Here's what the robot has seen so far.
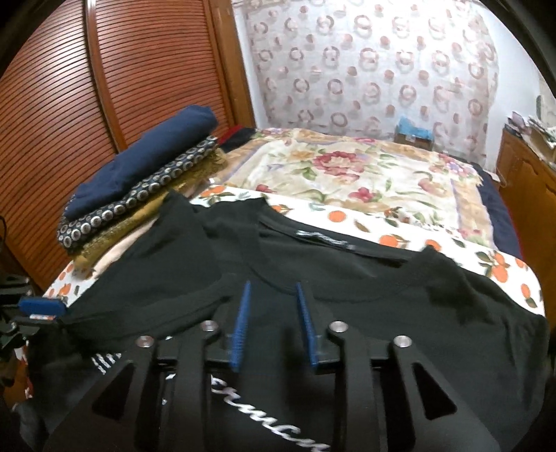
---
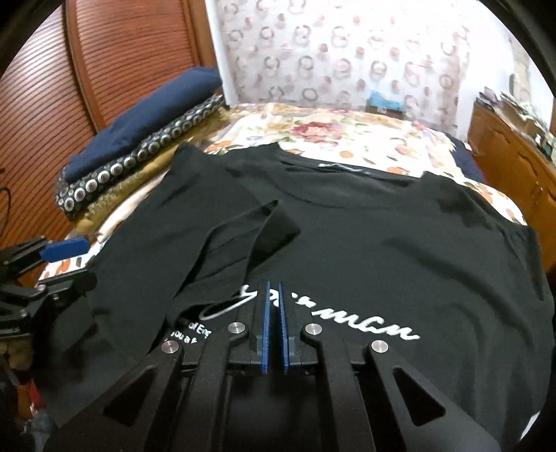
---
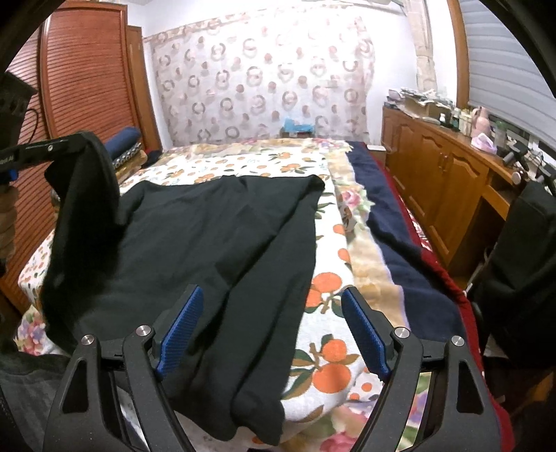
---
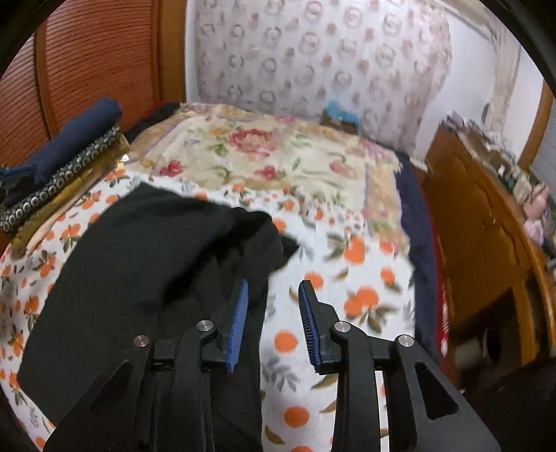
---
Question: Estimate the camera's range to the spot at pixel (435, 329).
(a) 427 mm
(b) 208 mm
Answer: (a)

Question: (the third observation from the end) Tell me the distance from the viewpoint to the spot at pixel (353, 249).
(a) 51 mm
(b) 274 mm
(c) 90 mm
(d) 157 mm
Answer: (d)

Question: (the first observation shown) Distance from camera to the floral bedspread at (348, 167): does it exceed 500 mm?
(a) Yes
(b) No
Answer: (a)

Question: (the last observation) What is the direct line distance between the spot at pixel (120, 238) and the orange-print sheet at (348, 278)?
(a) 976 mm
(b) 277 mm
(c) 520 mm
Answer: (b)

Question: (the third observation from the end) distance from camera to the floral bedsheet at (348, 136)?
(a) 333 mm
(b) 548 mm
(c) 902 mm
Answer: (c)

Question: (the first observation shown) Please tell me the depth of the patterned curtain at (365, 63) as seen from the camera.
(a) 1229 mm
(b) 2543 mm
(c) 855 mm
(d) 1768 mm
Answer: (a)

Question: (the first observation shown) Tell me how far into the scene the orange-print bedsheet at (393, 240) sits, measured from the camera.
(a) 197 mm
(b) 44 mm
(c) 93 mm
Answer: (a)

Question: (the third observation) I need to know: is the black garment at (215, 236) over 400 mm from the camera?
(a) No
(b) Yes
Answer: (a)

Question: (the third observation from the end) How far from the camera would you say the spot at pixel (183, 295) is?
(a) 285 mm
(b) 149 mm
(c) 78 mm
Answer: (b)

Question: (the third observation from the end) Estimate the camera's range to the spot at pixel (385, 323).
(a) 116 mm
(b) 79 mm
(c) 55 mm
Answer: (a)

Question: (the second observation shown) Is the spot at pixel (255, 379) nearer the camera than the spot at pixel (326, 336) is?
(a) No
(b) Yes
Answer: (a)

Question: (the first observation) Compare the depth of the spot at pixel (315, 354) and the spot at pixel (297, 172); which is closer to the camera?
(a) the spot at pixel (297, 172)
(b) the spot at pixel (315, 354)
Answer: (b)

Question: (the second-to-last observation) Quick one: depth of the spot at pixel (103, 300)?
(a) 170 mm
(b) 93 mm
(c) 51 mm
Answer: (a)

